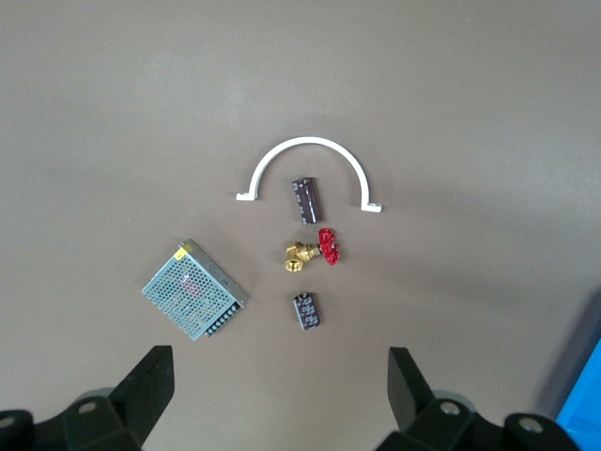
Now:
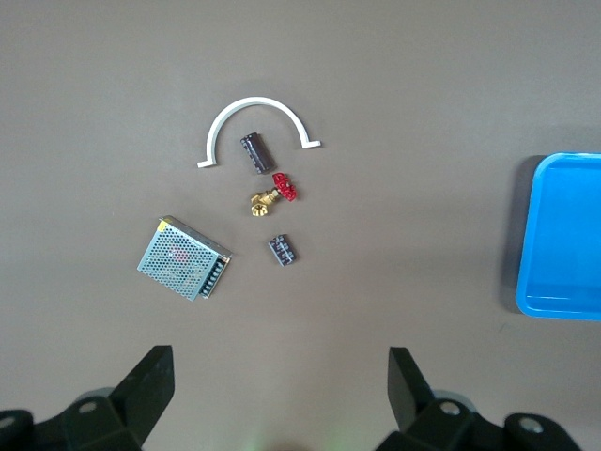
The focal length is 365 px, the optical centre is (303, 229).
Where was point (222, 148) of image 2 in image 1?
[267, 182]
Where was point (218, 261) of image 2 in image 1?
[233, 305]
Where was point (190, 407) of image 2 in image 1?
[164, 439]
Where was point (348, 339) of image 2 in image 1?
[352, 418]
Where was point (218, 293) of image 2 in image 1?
[223, 335]
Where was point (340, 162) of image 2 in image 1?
[398, 232]
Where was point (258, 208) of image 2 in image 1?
[293, 262]
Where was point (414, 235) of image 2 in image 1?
[457, 332]
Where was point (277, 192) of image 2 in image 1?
[319, 250]
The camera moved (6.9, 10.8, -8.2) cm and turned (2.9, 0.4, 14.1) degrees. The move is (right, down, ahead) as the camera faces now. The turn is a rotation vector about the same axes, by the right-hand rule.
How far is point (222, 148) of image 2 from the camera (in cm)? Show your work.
Same point in image 1: (267, 182)
Lens distortion: small
Corrected for the turn = (267, 182) rotated by (-2.9, -0.4, -14.1) degrees = (257, 211)
Shift in y = 211 - 148 = 63 px
Pixels from centre = 211 - 229 = -18 px
Depth = (focal length × move down - pixels from centre × move ahead) / shift = (365 × 10.8 - (-18) × (-8.2)) / 63 = (3942 - 147.6) / 63 = 3794.4 / 63 = 60.2 cm
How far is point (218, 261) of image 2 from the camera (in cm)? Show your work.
Same point in image 1: (233, 305)
Lens distortion: small
Corrected for the turn = (233, 305) rotated by (-2.9, -0.4, -14.1) degrees = (253, 340)
Shift in y = 340 - 261 = 79 px
Pixels from centre = 340 - 229 = 111 px
Depth = (focal length × move down - pixels from centre × move ahead) / shift = (365 × 10.8 - 111 × (-8.2)) / 79 = (3942 - (-910.2)) / 79 = 4852.2 / 79 = 61.4 cm
